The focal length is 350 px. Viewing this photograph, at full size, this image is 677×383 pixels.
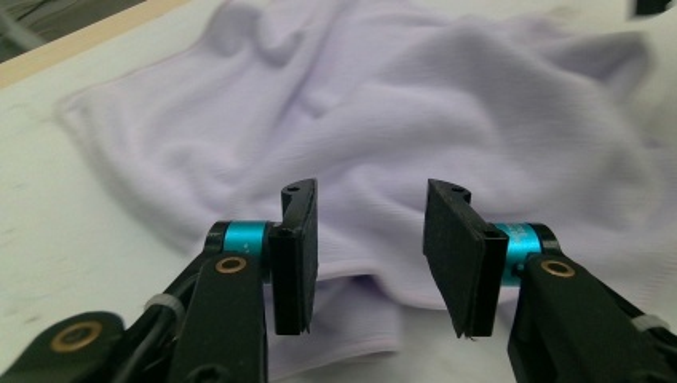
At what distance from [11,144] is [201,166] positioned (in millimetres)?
147

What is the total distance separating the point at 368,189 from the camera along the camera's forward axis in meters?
0.20

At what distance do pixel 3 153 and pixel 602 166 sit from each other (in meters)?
0.40

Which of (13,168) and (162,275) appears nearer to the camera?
(162,275)

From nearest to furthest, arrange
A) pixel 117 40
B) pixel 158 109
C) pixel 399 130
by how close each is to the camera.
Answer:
pixel 399 130, pixel 158 109, pixel 117 40

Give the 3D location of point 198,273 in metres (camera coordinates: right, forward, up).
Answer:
(-0.028, 0.068, -0.016)

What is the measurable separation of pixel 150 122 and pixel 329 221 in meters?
0.17

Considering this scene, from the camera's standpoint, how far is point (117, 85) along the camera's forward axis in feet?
0.94

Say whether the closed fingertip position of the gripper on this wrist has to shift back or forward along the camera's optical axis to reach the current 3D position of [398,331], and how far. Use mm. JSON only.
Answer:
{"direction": "forward", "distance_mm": 62}

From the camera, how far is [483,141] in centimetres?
22.7

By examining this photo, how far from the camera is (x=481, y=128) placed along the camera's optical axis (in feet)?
0.76

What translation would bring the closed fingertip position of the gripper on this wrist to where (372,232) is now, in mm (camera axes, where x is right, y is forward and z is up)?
(10, 83, -16)

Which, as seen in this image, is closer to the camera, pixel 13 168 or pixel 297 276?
pixel 297 276

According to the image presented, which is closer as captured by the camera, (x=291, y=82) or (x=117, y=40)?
(x=291, y=82)

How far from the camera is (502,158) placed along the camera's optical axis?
0.22 m

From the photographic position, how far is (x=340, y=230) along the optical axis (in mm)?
200

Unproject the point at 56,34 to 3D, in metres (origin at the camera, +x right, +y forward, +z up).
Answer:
(-1.171, 1.428, 0.654)

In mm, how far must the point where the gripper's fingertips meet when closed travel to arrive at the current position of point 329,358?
90

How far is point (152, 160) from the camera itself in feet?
0.79

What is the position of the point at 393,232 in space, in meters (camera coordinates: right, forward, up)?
(0.031, 0.194, -0.023)

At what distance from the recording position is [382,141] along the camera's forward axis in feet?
0.72

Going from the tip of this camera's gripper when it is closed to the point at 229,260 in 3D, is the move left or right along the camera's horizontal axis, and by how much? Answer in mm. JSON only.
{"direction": "left", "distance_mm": 33}

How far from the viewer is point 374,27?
32.9 centimetres

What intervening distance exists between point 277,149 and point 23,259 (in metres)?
0.16

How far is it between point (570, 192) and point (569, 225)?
21 mm

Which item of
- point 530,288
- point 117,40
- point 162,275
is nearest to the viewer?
point 530,288

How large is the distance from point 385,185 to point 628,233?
0.473ft
